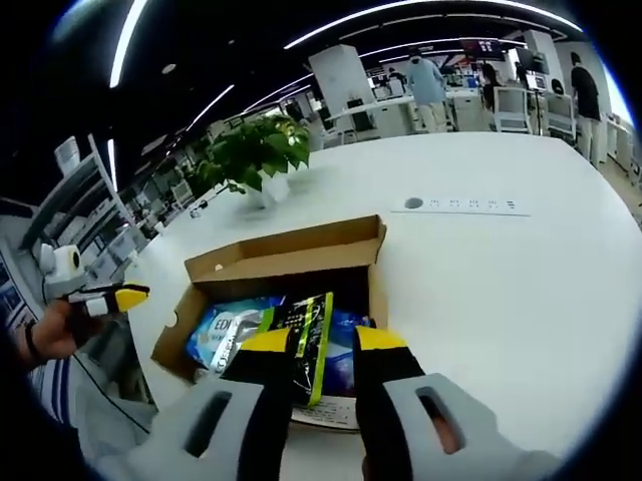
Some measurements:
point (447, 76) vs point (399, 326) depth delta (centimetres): 318.6
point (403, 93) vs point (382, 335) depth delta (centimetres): 373.4
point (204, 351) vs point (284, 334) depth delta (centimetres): 14.0
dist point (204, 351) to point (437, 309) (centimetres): 32.2
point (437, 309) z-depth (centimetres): 21.7
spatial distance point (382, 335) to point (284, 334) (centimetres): 4.9
